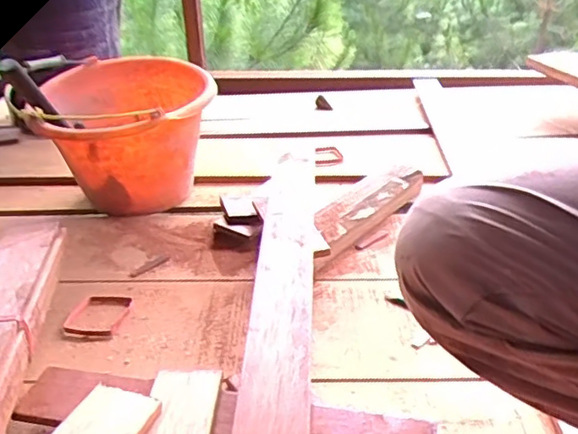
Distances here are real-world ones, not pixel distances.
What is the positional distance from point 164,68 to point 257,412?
70.8cm

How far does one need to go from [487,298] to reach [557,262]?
1.78 inches

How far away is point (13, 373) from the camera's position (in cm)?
57.8

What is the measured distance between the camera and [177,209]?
3.441ft

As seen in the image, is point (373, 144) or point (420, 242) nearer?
point (420, 242)

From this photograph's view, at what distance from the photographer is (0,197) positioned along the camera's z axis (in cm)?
107.2

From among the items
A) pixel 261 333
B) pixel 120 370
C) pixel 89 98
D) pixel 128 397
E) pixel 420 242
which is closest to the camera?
pixel 420 242

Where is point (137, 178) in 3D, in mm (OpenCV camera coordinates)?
(-248, -63, 979)

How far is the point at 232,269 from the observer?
868 mm

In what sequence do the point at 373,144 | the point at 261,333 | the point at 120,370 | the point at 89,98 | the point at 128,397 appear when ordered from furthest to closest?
the point at 373,144 → the point at 89,98 → the point at 120,370 → the point at 261,333 → the point at 128,397

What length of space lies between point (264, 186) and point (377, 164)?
26.4 centimetres

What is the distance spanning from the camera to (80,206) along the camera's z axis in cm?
111.1

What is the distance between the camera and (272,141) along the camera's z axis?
1.32 m

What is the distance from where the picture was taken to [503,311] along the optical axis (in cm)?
36.2

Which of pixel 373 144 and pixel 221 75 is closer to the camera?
pixel 373 144

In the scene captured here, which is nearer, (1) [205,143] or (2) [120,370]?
(2) [120,370]

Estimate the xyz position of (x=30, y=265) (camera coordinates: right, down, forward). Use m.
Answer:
(-0.302, 0.057, 0.702)

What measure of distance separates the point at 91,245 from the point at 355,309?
41.7 cm

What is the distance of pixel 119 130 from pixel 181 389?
0.45 meters

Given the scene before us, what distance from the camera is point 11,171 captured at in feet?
3.99

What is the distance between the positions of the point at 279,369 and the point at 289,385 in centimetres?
2.3

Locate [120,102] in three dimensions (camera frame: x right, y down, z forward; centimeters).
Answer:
(-30.7, -20.7, 109.1)

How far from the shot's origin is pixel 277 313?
63.0 cm
